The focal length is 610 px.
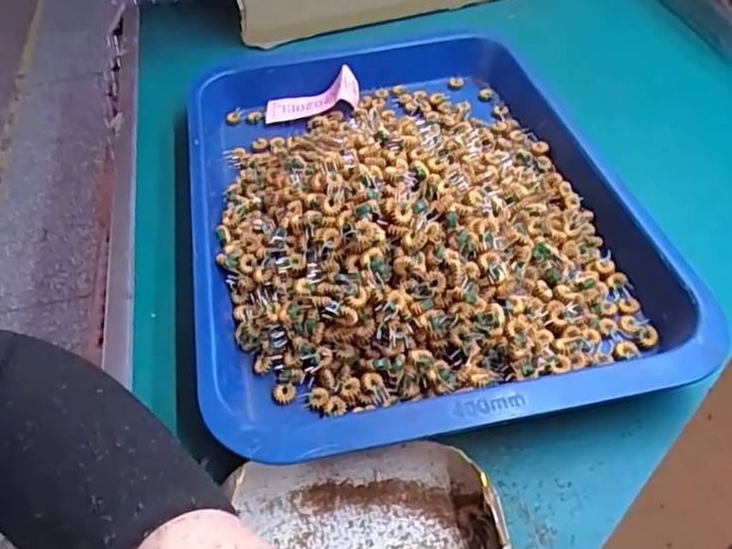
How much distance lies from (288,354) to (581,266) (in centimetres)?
20.0

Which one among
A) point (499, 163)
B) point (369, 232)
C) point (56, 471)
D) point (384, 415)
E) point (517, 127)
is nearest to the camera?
point (56, 471)

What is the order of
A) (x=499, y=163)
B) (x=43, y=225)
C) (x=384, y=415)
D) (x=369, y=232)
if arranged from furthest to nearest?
(x=43, y=225) → (x=499, y=163) → (x=369, y=232) → (x=384, y=415)

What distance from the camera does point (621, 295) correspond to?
401mm

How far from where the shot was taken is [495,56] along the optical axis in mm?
549

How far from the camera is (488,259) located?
1.155ft

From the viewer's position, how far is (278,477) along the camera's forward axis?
32.6cm

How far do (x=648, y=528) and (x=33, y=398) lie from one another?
251mm

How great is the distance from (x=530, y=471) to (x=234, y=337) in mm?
188

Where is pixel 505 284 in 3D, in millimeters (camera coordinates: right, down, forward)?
(81, 5, 360)

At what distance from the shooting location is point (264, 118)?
1.773 feet

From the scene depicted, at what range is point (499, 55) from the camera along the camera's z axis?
0.547 m

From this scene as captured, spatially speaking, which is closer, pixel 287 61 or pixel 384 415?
pixel 384 415

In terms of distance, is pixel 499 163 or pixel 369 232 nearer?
pixel 369 232

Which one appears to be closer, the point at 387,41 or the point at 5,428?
the point at 5,428

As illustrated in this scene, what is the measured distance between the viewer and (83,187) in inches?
60.66

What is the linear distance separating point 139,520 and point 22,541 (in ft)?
0.351

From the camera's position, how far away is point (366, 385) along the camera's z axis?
0.347m

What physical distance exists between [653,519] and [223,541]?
13.5 cm

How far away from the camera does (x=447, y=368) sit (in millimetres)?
345

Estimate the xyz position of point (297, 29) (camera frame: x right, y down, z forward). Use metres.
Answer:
(-0.071, -0.256, 0.633)

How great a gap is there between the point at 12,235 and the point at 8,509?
1424mm

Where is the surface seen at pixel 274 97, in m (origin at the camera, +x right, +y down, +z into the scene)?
(-0.084, -0.163, 0.556)
